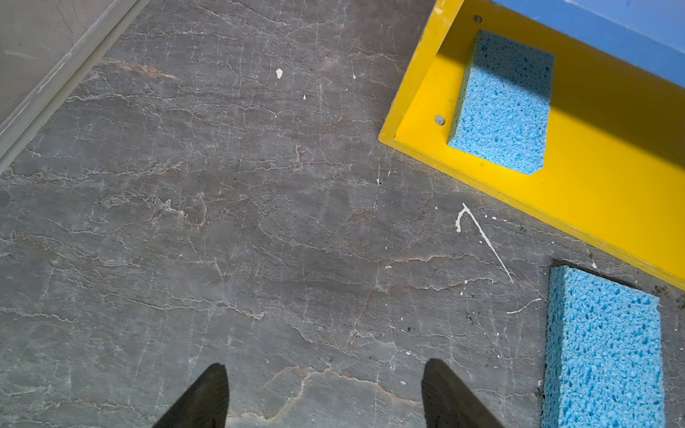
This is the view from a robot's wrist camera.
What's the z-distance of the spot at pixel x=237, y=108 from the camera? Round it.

26cm

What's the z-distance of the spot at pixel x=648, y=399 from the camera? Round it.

21cm

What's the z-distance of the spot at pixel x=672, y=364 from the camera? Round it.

24cm

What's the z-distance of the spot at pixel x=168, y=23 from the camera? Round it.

28cm

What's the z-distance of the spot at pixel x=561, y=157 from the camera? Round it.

27cm

